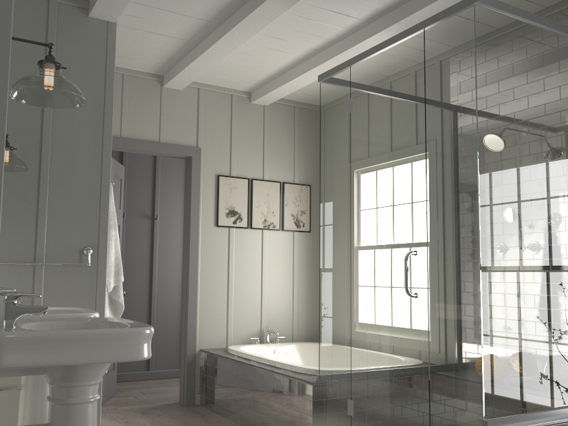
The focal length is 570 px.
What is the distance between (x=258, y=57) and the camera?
447 cm

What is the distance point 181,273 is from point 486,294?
4197mm

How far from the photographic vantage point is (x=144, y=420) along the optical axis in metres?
4.21

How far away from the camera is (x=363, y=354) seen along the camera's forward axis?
3.10 metres

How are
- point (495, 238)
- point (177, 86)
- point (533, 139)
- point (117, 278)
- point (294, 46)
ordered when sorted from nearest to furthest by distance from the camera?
1. point (495, 238)
2. point (533, 139)
3. point (117, 278)
4. point (294, 46)
5. point (177, 86)

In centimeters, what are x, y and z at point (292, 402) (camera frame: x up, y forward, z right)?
(-118, 356, 5)

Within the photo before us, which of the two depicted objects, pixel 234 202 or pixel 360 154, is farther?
pixel 234 202

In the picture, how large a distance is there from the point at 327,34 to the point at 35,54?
194cm

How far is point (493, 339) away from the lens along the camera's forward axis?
2.48m

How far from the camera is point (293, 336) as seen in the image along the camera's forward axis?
5.30 metres

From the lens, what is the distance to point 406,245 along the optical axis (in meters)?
2.88

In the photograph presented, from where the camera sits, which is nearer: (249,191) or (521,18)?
(521,18)

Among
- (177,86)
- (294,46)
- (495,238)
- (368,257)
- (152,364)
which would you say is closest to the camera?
(495,238)

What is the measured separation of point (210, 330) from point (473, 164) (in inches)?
119

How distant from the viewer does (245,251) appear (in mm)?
5133

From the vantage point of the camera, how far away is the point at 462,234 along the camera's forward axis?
2.58 metres

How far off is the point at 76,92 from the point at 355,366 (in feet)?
6.95

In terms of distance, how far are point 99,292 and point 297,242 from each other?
236 cm

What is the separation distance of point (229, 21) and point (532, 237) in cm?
232

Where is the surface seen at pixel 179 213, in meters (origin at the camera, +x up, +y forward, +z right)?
(-0.01, 6.22, -1.15)

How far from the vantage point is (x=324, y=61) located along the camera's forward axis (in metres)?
4.31

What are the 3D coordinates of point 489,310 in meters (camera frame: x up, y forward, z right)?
(-0.42, 2.49, 0.88)

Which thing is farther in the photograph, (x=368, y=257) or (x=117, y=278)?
(x=117, y=278)
